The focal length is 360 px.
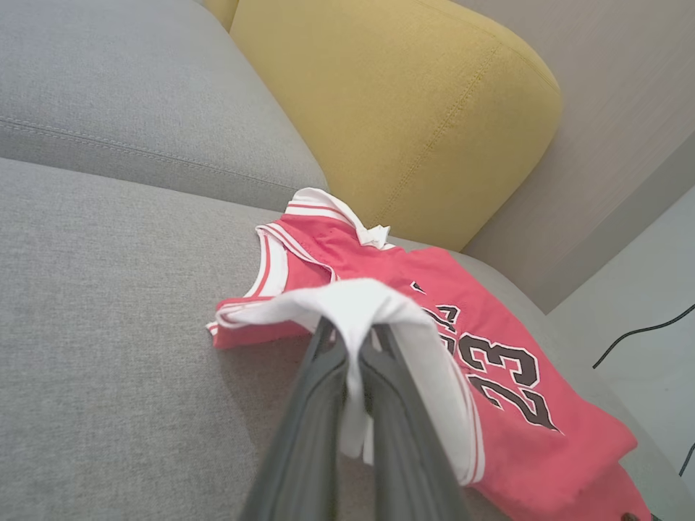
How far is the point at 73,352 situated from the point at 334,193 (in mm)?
566

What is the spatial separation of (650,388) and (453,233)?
0.557 meters

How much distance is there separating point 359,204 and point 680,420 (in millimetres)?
801

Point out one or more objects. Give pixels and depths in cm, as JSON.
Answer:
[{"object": "yellow cushion", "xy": [394, 108], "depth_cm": 59.6}]

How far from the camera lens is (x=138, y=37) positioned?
22.62 inches

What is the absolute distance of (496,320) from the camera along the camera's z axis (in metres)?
0.355

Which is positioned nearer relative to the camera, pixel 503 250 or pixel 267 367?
pixel 267 367

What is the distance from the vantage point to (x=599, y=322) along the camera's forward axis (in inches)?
32.18

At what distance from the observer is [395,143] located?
58.8cm

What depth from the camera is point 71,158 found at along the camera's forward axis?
37.8 centimetres

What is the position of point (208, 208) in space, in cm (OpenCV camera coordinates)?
(-13.2, -5.0, 33.7)

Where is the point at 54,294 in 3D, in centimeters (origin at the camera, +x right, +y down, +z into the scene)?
(-15.5, 1.8, 18.3)

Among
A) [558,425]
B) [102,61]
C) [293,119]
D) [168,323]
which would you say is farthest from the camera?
[293,119]

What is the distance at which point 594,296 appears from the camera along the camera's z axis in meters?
0.836

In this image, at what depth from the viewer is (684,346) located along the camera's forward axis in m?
0.696

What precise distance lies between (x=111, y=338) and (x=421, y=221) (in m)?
0.549

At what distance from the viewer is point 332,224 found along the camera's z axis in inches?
14.18

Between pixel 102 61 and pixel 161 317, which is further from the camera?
pixel 102 61
